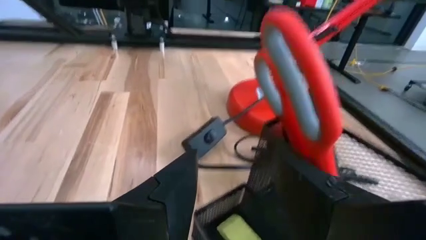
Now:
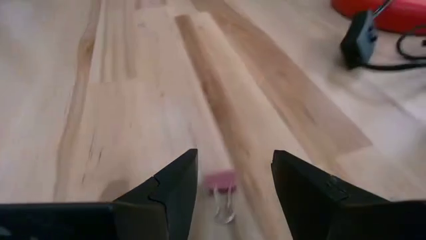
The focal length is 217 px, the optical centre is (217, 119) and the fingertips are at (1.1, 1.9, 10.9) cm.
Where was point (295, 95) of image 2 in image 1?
[135, 173]
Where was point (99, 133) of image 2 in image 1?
out of view
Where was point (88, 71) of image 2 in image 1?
[1, 130]
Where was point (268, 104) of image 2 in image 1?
[109, 178]
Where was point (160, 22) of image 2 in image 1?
[89, 95]
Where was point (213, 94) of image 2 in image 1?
[76, 165]
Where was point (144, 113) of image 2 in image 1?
[15, 172]
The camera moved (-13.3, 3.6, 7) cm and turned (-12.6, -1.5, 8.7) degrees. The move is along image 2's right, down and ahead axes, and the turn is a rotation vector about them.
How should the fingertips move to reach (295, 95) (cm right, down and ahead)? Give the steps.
Match in image 1: (135, 173)
Lens distortion: small
Without the rotation = (135, 173) rotated by (12.6, 1.5, -8.7) degrees = (149, 135)
Shift in x = 149 − 295 = -146 px
Pixels from centre = 149 − 217 = -68 px
Depth = (focal length × move right − pixels from centre × move ahead) / shift = (217 × (-13.3) − (-68) × 7) / (-146) = (-2886.1 − (-476)) / (-146) = -2410.1 / (-146) = 16.5 cm
Right of the camera = (x − centre x) × depth / focal length = (295 − 217) × 16.5 / 217 = 5.9 cm
Down from the camera = (y − centre y) × depth / focal length = (95 − 119) × 16.5 / 217 = -1.8 cm
From the fingertips = (right, down, depth) − fingertips = (5.9, -1.8, 16.5) − (1.1, 1.9, 10.9) = (4.8, -3.7, 5.6) cm
Between the fingers? no
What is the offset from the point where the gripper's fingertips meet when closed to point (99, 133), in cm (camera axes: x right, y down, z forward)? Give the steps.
Match in image 1: out of view, so can't triangulate
Depth ≈ 14.2 cm
Right of the camera = (x − centre x) × depth / focal length = (99 − 217) × 14.2 / 217 = -7.7 cm
Down from the camera = (y − centre y) × depth / focal length = (133 − 119) × 14.2 / 217 = 0.9 cm
From the fingertips = (right, down, depth) − fingertips = (-7.7, 0.9, 14.2) − (1.1, 1.9, 10.9) = (-8.8, -1.0, 3.3) cm
Between the fingers? no
